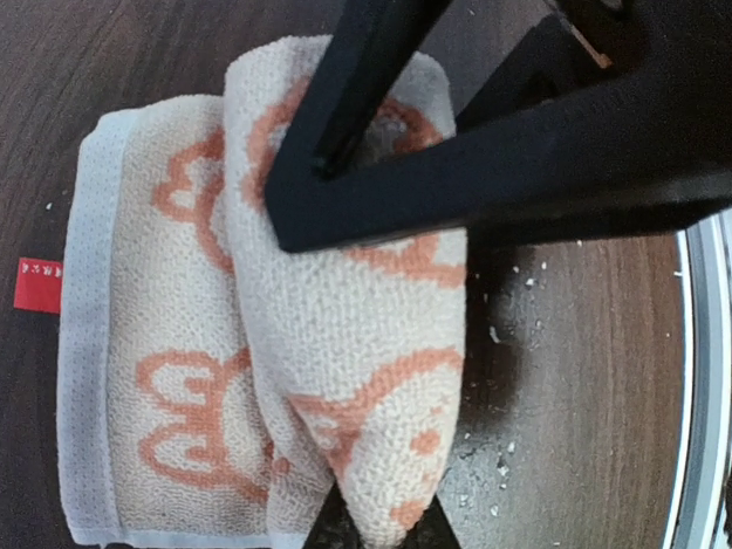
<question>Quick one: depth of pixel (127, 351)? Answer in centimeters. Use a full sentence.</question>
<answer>Measured from the camera, pixel (127, 351) is 9.5 centimetres away.</answer>
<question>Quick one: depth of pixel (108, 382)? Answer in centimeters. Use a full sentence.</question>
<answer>Measured from the camera, pixel (108, 382) is 9.2 centimetres away.</answer>
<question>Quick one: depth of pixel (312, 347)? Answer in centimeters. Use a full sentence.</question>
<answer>Measured from the camera, pixel (312, 347) is 6.8 centimetres away.</answer>
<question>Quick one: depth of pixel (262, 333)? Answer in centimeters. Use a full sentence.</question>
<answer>Measured from the camera, pixel (262, 333) is 7.4 centimetres away.</answer>
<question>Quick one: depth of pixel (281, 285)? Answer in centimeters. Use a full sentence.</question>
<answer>Measured from the camera, pixel (281, 285) is 7.0 centimetres away.</answer>
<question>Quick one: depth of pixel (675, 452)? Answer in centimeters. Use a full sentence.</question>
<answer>Measured from the camera, pixel (675, 452) is 13.1 centimetres away.</answer>
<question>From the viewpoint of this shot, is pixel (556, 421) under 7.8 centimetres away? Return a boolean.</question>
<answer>false</answer>
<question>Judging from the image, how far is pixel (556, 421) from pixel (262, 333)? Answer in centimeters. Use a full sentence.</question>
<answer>The direct distance between pixel (556, 421) and pixel (262, 333) works out to 11.1 centimetres.</answer>
